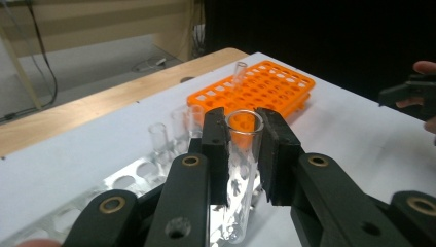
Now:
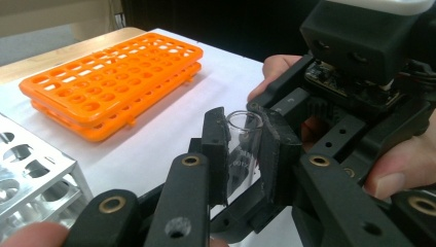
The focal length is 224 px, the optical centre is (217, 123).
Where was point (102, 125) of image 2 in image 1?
hidden
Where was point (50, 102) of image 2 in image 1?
hidden
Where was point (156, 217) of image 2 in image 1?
on the gripper
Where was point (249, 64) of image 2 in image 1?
[350, 96]
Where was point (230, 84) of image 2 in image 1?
[335, 115]
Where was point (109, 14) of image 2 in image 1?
[188, 27]
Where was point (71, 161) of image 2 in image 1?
hidden
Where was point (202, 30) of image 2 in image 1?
[276, 50]
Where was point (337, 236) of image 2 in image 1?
on the gripper
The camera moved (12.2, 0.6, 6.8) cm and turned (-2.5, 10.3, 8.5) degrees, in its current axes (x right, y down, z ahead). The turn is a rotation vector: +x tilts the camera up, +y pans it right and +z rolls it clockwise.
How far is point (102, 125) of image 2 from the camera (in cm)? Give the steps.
In image 1: hidden, so can't triangulate
Depth ~ 26.5 cm
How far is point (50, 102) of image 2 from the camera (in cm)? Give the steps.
In image 1: hidden, so can't triangulate
Depth ~ 24.7 cm
